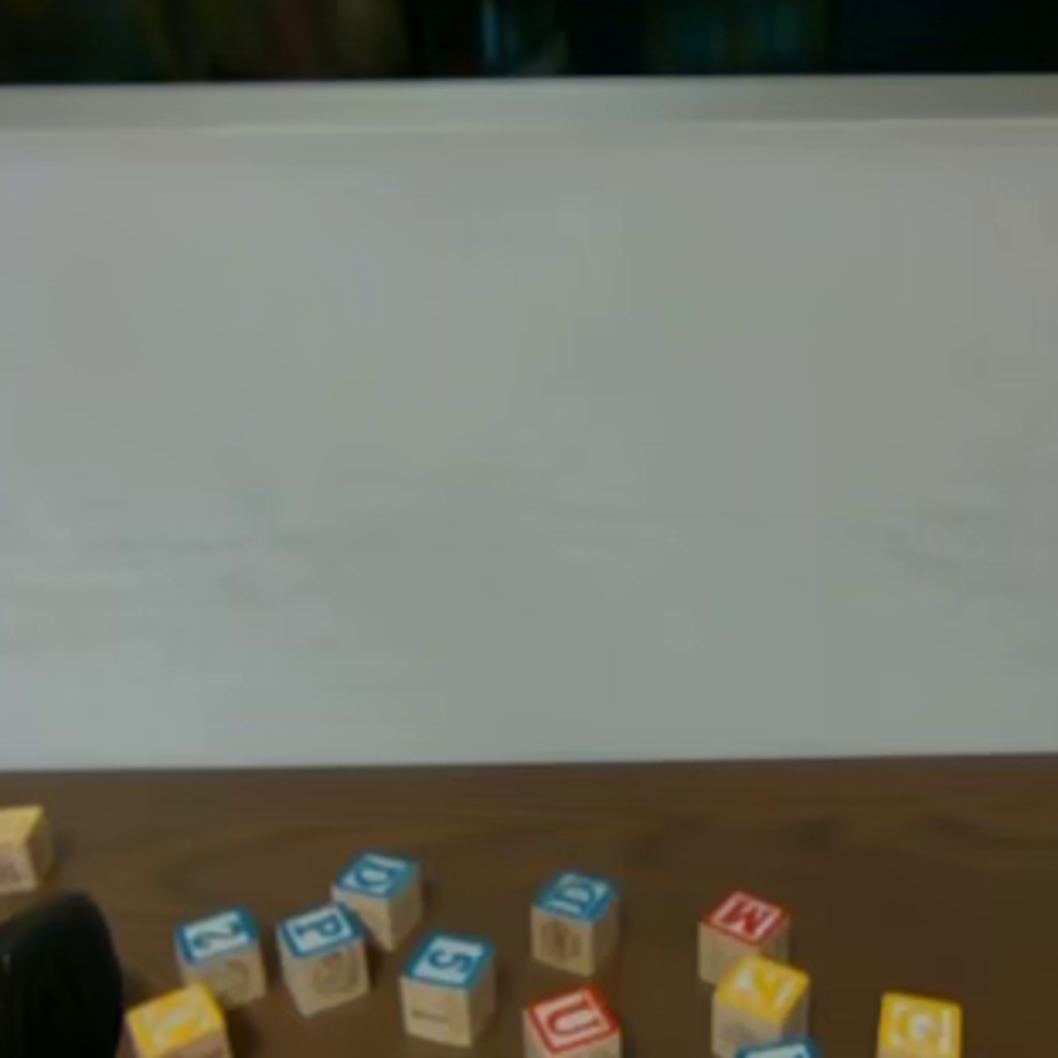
For the yellow cube located at 756,1015 to come late in a sideways sweep across the picture, which side should the sweep start on, right or left? -> Left.
Which way do you tap the fish-picture cube located at 318,933, right or left in this view, to open the gap between it and the yellow cube located at 756,1015? -> Left.
